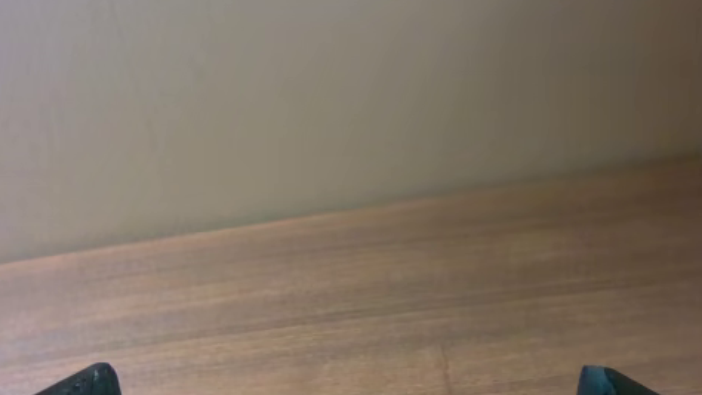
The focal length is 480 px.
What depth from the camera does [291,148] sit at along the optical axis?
2.026 ft

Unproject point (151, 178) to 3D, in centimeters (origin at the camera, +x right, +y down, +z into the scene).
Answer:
(-25.7, -2.5, 62.4)

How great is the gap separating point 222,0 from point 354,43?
0.156 meters

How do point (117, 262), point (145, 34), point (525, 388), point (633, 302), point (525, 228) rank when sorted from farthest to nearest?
point (117, 262) > point (145, 34) > point (525, 228) > point (633, 302) > point (525, 388)

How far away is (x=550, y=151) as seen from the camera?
63.4 cm

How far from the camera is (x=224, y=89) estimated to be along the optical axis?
585 mm

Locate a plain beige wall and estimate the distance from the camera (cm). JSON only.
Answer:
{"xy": [329, 82], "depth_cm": 58.8}

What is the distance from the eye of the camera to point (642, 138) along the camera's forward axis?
2.072 feet

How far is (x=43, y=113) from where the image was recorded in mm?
586

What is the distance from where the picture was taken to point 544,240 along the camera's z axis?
490 millimetres

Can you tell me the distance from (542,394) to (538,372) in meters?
0.020

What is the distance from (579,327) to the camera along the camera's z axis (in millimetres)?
365

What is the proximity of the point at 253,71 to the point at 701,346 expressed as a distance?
50.8 cm

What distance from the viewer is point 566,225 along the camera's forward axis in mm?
511

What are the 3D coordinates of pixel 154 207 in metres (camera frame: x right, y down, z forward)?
(-0.261, 0.014, 0.641)

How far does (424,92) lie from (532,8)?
156 mm

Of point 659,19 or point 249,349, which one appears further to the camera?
point 659,19

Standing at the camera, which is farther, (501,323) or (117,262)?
(117,262)
